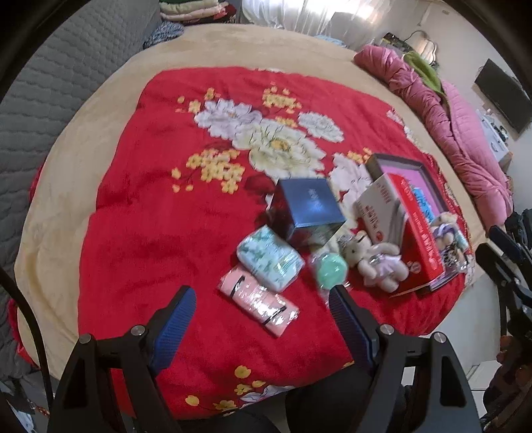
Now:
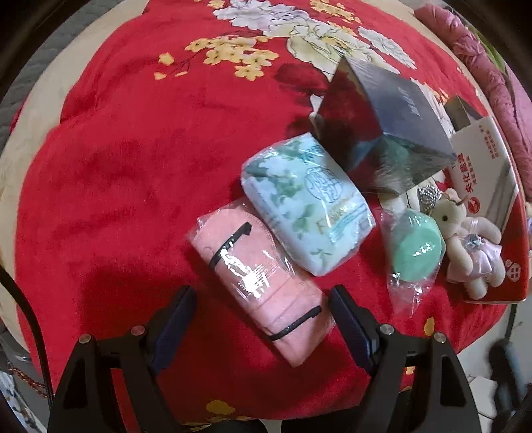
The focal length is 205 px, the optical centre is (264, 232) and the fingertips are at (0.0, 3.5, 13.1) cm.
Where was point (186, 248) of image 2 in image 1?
[216, 291]
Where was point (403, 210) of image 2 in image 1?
[322, 253]
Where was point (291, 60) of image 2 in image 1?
[252, 172]
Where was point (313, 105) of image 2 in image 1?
[267, 202]
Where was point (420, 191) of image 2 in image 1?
[337, 239]
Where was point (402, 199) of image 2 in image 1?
[325, 247]
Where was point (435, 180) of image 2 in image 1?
[349, 228]
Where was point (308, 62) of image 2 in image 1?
[262, 171]
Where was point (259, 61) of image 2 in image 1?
[234, 176]
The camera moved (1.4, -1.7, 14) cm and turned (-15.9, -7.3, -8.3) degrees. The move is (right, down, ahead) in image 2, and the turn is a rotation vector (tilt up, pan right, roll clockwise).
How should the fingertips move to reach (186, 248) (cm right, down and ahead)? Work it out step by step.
Same point in image 1: (216, 291)
Lens distortion: small
With the camera's turn undone = (216, 291) rotated by (15.9, 7.3, 8.3) degrees = (241, 227)
Shift in x = 241 - 186 = 55 px
Pixels from centre = 241 - 264 = -23 px
Depth = (focal length · move right - pixels from centre · move ahead) / shift = (205 · 1.4 - (-23) · 14) / 55 = (287 - (-322)) / 55 = 609 / 55 = 11.1 cm
Right of the camera ≈ -4.5 cm
Down from the camera ≈ 0.9 cm
Offset = (right, down, depth) - fingertips = (-4.5, 0.9, 11.1) - (0.0, 3.5, 13.1) = (-4.5, -2.6, -2.0) cm
If I closed now, would that point be between the fingertips? no
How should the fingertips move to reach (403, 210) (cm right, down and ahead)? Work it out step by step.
Same point in image 1: (322, 253)
Lens distortion: too large to triangulate
Estimated depth ≈ 14.7 cm
Right of the camera ≈ 12.1 cm
Down from the camera ≈ -1.9 cm
Offset = (right, down, depth) - fingertips = (12.1, -1.9, 14.7) - (0.0, 3.5, 13.1) = (12.1, -5.4, 1.6) cm
If I closed now, would that point be between the fingertips? no
